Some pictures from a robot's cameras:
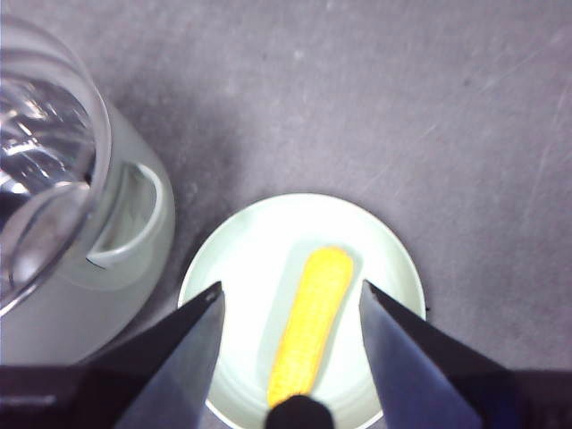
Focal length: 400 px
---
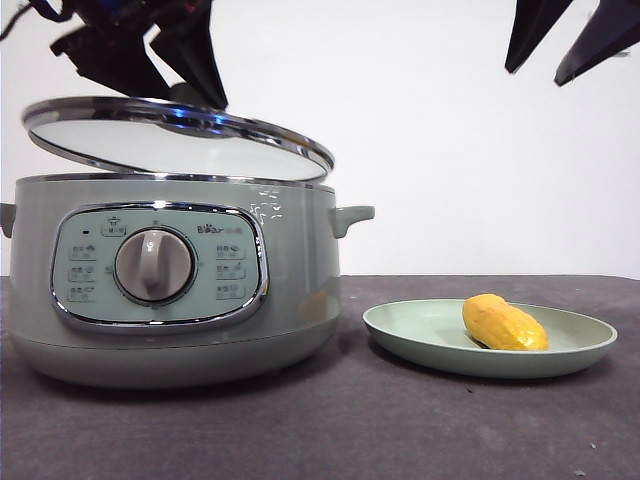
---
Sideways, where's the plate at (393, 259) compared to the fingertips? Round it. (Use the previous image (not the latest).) right 9 cm
